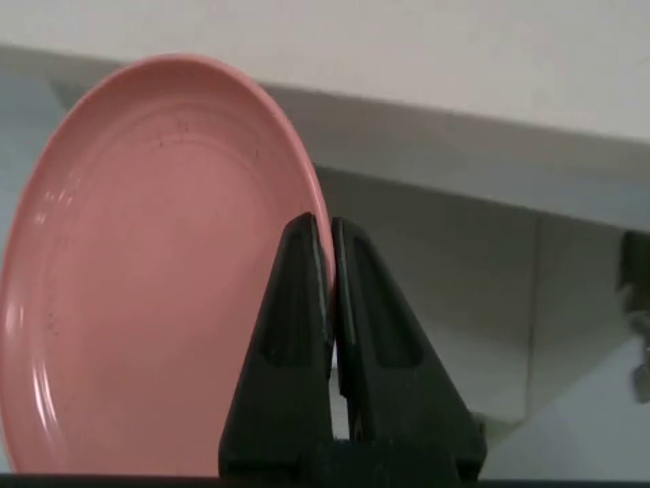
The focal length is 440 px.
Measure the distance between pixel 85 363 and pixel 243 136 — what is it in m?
0.112

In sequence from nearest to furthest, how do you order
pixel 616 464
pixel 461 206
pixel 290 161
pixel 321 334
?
1. pixel 321 334
2. pixel 290 161
3. pixel 616 464
4. pixel 461 206

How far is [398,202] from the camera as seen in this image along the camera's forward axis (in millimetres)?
635

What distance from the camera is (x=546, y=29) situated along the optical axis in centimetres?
20.1

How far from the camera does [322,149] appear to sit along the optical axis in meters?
0.223

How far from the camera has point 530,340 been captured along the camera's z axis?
0.502 m

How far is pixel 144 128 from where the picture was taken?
16.5cm

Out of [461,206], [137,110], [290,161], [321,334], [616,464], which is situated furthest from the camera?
[461,206]

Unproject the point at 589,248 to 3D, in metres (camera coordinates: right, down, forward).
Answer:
(0.221, 0.004, 0.389)

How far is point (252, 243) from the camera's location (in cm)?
14.1

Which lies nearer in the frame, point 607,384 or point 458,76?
point 458,76

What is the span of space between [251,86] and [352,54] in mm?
74

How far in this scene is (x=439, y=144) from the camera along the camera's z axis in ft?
0.643

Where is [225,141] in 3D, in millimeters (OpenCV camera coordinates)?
(-34, -35, 149)

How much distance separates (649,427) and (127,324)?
0.275 meters

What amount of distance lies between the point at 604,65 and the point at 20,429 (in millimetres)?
270

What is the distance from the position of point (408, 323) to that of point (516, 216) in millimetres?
579

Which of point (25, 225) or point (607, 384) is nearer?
point (25, 225)

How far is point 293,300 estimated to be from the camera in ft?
0.302

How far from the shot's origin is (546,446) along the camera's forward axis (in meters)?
0.382

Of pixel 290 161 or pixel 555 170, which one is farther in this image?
pixel 555 170

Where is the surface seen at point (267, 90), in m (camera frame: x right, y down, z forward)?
(-0.025, -0.066, 0.187)

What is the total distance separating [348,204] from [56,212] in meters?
0.476
